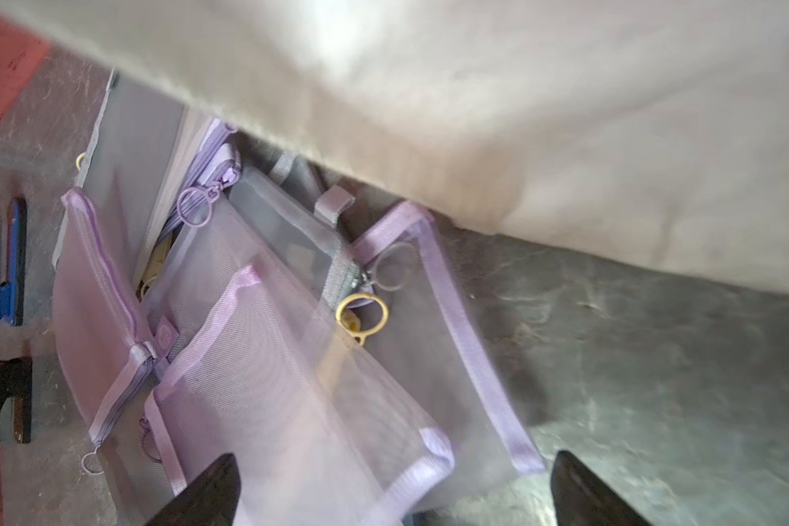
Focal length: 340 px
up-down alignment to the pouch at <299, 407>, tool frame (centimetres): down: 4.1
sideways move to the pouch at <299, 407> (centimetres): left: 4.7
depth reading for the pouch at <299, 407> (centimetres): 17.2
